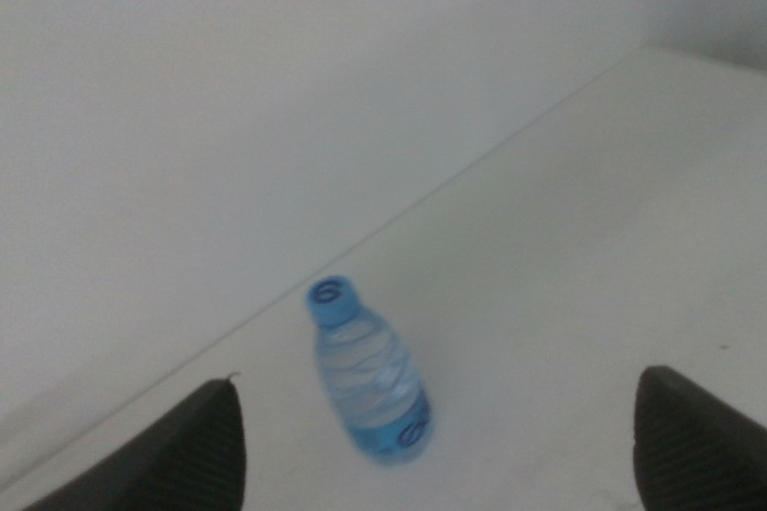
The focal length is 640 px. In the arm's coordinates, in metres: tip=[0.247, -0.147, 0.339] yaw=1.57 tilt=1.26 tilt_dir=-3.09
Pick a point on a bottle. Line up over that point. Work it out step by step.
Bottle: pixel (365, 366)
Going straight down, the gripper lands: below the picture
Offset right in the picture: about -0.080 m
Offset up in the picture: about 0.193 m
Picture right, in the arm's axes = (cos(yaw), sin(yaw)) = (cos(1.57), sin(1.57)) = (0.001, 1.000)
Picture up, in the arm's axes = (-sin(yaw), cos(yaw)) = (-1.000, 0.001)
Move = offset right * picture right + offset up * picture up = -0.080 * (0.001, 1.000) + 0.193 * (-1.000, 0.001) = (-0.193, -0.080) m
Goal = tip + move = (0.247, -0.147) + (-0.193, -0.080) = (0.054, -0.227) m
Distance to move = sqrt((-0.193)^2 + (-0.080)^2) = 0.209 m
Already lined up (within 0.02 m)? 0.209 >= 0.02, so no
